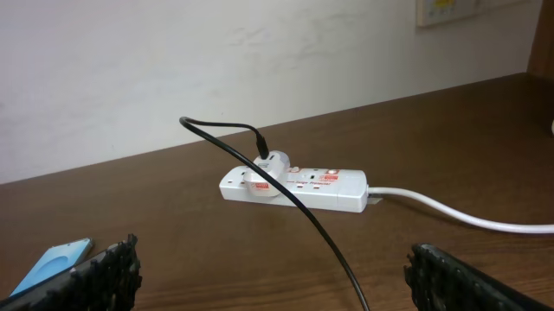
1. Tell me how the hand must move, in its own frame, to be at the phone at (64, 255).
Left by 284mm, down by 208mm and forward by 210mm
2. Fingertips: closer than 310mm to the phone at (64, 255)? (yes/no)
No
